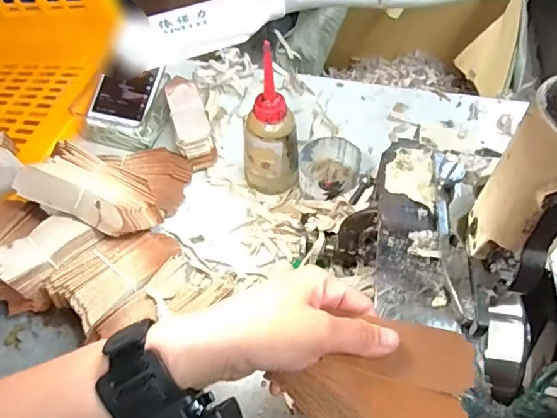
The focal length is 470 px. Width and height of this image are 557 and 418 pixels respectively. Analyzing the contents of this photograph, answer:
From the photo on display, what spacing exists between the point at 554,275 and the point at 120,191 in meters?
0.378

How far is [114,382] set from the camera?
9.64 inches

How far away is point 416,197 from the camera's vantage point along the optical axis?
379 mm

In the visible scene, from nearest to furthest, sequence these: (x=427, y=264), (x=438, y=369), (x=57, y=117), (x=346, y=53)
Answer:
(x=438, y=369) < (x=427, y=264) < (x=57, y=117) < (x=346, y=53)

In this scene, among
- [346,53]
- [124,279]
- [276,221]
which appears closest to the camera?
[124,279]

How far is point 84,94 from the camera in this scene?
2.011 feet

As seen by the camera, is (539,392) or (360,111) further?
(360,111)

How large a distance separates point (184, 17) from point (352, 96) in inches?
17.29

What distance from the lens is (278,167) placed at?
0.517 m

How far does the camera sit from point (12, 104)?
64.3 centimetres

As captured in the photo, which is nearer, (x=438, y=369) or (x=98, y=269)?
(x=438, y=369)

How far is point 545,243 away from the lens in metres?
0.236

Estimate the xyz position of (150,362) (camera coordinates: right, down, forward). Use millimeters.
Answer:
(-67, 80, 244)

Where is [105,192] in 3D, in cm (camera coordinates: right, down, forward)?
(-16.3, -1.5, 44.3)

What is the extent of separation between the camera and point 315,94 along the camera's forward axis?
644mm

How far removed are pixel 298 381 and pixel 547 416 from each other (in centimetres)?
17.2

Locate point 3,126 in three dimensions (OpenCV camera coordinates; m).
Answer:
(-0.365, -0.110, 0.626)

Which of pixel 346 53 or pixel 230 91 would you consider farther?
pixel 346 53

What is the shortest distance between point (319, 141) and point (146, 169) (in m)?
0.200

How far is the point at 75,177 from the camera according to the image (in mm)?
441

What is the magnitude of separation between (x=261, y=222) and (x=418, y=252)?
21.1 cm

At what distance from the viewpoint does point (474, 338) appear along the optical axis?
313 mm

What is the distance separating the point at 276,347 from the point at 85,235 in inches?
11.49
